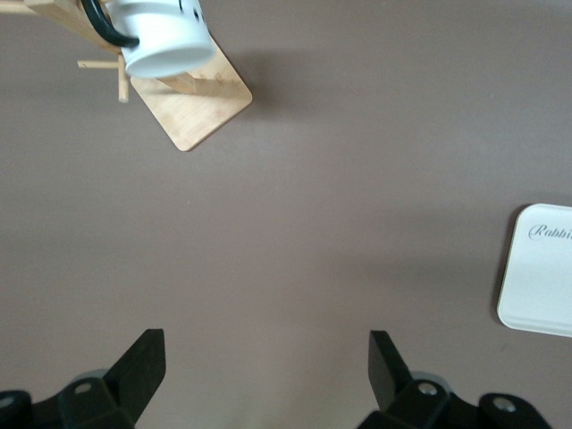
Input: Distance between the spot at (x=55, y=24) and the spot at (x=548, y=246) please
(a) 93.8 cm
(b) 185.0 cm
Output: a
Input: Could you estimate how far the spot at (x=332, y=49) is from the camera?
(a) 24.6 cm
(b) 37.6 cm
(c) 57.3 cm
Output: c
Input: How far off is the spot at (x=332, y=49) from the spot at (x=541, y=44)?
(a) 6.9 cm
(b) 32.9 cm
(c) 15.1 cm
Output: b
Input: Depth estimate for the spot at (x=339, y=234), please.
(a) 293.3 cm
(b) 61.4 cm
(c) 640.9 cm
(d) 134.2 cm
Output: b
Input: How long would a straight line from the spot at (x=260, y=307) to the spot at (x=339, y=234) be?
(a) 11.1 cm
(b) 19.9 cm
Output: b
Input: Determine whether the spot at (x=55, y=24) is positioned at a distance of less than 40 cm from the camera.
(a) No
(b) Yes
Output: a
